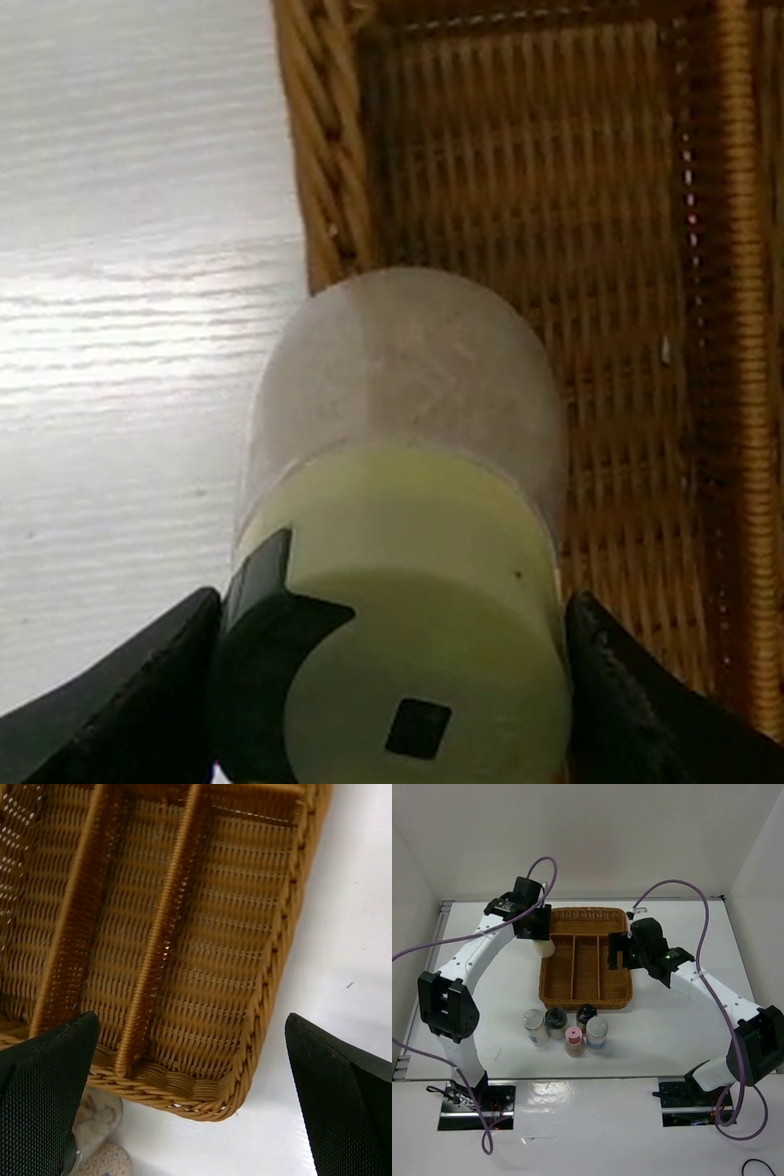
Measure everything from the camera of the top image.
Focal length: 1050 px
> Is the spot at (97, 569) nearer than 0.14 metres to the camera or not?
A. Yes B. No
B
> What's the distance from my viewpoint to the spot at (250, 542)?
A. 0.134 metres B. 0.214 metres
A
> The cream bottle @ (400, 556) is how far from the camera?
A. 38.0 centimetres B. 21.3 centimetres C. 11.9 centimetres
C
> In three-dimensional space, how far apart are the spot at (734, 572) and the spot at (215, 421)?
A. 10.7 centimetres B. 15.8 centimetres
B
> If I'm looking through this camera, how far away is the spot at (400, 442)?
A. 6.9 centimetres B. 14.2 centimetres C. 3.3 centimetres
B
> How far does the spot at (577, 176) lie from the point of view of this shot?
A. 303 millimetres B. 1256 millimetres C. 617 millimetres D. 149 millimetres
A
